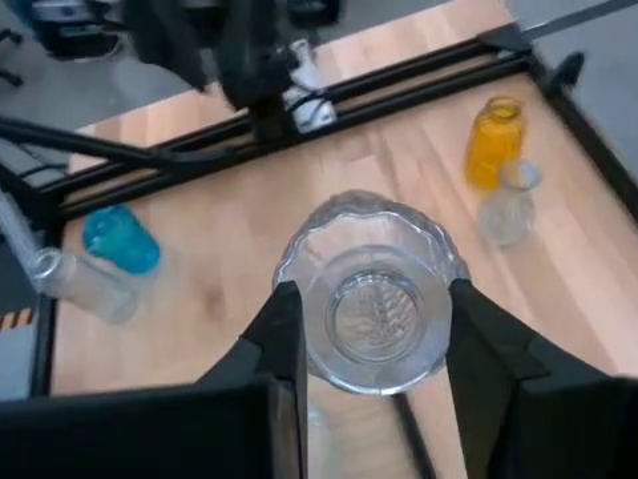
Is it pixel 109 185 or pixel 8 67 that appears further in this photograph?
pixel 8 67

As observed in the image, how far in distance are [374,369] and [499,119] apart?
432 mm

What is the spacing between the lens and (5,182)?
22.22 inches

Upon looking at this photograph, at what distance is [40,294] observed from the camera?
1.967ft

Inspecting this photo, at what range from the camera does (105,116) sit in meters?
2.04

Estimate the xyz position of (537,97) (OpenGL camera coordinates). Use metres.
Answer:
(0.298, 0.193, -0.581)

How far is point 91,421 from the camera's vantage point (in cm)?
3.6

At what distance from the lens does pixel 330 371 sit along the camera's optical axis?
0.11m

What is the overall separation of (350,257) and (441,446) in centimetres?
38.0

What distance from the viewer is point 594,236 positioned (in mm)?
476

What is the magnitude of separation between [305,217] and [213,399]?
0.54m

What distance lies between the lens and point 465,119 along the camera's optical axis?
0.59 m

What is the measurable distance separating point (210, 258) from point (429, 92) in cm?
38.0

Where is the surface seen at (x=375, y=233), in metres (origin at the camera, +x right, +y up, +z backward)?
(0.015, 0.002, -0.115)

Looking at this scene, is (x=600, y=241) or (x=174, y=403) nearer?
(x=174, y=403)

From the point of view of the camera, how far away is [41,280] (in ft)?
1.49

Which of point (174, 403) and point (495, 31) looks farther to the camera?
point (495, 31)
